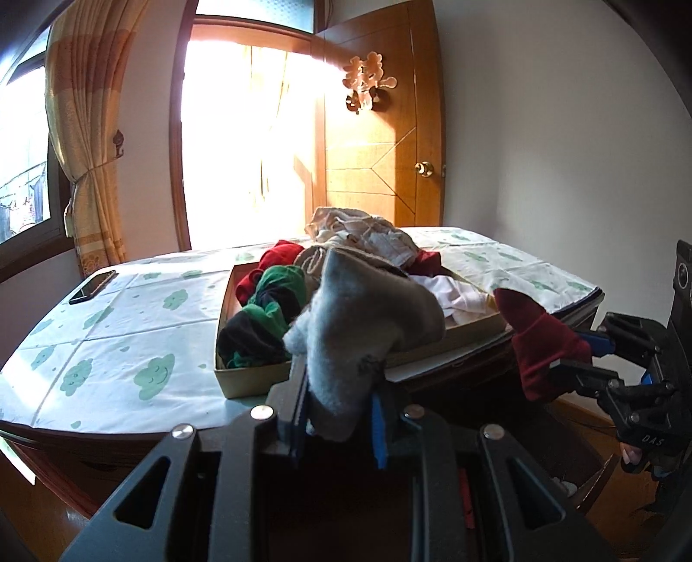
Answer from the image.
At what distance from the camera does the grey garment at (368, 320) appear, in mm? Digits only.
93
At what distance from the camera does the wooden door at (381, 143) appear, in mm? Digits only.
1052
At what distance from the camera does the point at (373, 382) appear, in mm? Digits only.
95
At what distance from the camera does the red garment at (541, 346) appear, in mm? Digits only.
129
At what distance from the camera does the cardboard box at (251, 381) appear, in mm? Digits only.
186
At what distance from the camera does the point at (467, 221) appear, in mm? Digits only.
1006
